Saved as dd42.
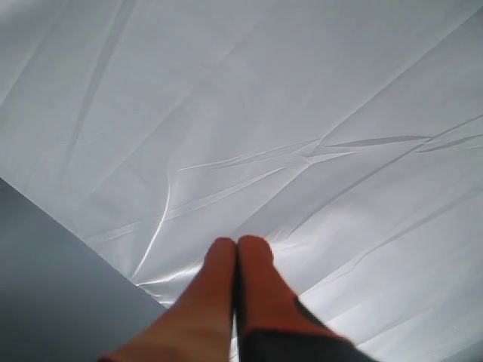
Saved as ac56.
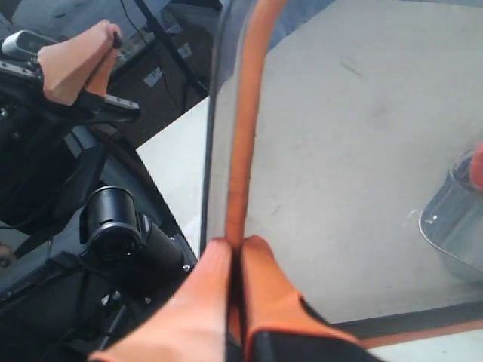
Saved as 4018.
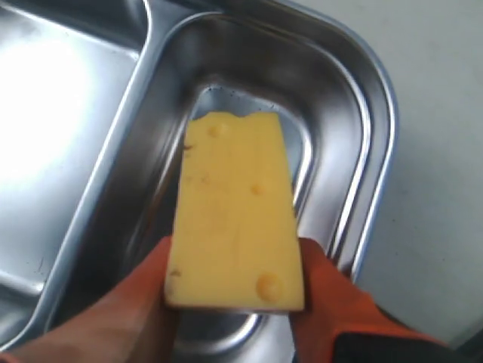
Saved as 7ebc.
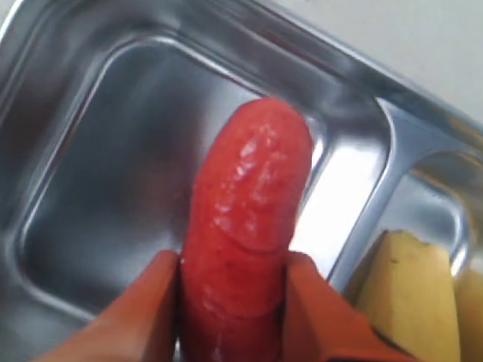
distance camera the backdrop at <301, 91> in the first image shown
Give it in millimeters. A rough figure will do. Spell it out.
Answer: six hundred eighty-four millimetres
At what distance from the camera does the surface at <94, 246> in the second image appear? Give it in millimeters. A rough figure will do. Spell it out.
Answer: four hundred fifty-four millimetres
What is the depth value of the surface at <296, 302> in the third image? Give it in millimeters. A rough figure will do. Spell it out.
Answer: eighty-eight millimetres
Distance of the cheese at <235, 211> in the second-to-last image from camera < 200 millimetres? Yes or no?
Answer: yes
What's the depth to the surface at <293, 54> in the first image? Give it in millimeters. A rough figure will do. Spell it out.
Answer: six hundred forty-four millimetres
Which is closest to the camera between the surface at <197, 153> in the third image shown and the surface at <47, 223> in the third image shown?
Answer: the surface at <197, 153> in the third image shown
